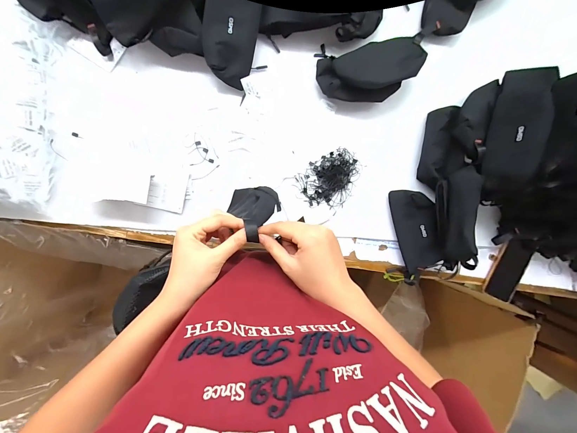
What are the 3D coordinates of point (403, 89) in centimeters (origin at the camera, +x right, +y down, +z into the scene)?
(25.7, -28.4, 56.2)

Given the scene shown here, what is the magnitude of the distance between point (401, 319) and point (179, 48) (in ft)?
3.904

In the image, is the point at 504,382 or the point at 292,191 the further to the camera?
the point at 504,382

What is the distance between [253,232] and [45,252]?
0.799m

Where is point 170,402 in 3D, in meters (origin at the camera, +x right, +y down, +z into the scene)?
(-0.072, 0.114, 0.153)

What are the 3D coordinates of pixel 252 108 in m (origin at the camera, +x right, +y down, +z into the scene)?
(-0.075, -0.227, 0.526)

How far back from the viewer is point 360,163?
55.5cm

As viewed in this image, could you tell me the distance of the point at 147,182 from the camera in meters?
0.519

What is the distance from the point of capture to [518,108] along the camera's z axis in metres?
0.459

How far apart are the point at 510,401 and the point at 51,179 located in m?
1.496

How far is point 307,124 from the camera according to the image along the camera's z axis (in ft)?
1.796

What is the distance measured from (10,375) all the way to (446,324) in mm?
1604

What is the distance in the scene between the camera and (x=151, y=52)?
1.706ft

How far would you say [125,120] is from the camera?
0.518 meters

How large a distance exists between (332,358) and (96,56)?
0.674m

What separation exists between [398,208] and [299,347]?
44.4 cm

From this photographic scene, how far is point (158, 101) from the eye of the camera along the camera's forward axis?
52.2cm

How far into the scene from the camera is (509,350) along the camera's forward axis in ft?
2.883

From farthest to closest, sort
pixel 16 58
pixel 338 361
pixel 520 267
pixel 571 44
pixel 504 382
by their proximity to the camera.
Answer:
pixel 504 382 > pixel 571 44 > pixel 520 267 > pixel 16 58 > pixel 338 361

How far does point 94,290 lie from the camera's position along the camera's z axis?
1.028 m

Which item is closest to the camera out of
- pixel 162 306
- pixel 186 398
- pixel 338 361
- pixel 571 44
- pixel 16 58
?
pixel 186 398

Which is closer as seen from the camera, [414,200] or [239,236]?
[239,236]
